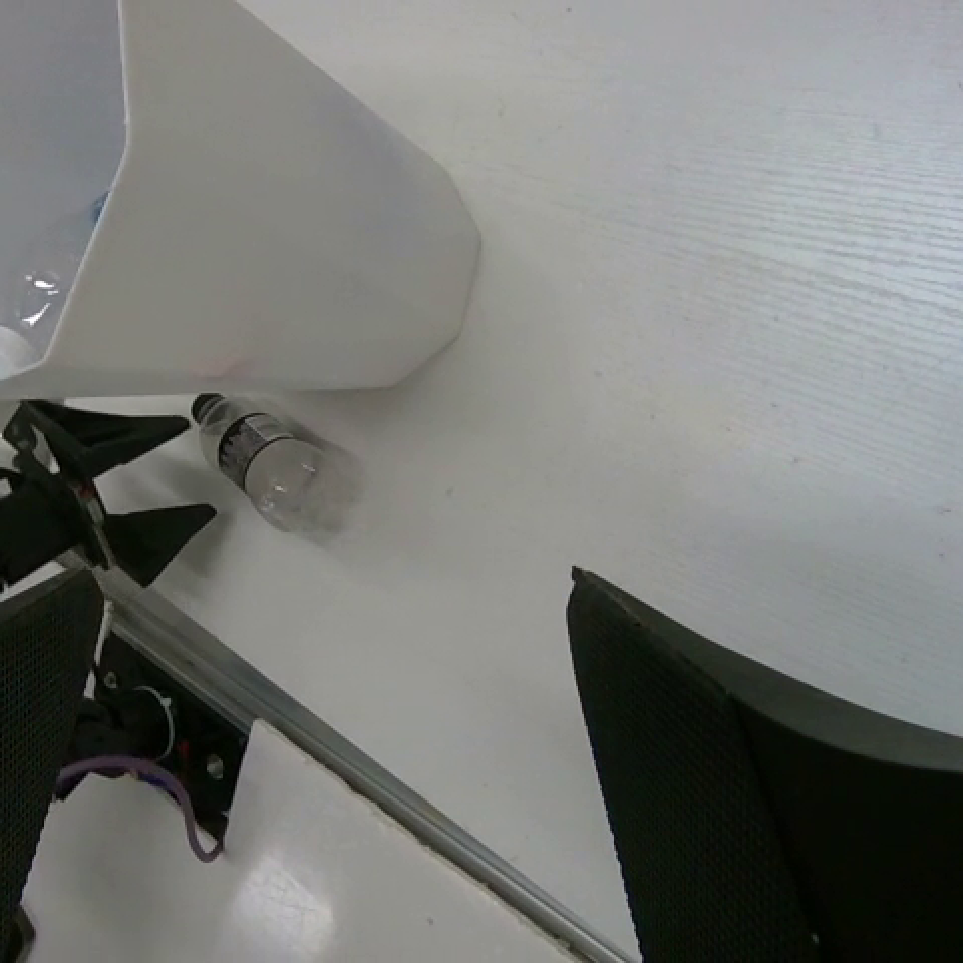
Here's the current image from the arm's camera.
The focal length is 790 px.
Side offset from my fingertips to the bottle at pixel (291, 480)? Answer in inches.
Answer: Looks like 1.9 inches to the left.
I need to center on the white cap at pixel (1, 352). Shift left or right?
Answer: Should be left.
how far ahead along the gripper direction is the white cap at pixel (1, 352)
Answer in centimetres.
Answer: 19.3 centimetres forward.
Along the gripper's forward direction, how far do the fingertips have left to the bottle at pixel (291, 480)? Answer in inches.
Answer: Still 10.7 inches.
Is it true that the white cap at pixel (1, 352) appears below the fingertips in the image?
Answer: No.
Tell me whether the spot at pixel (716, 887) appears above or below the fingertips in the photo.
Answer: The spot at pixel (716, 887) appears below the fingertips in the photo.
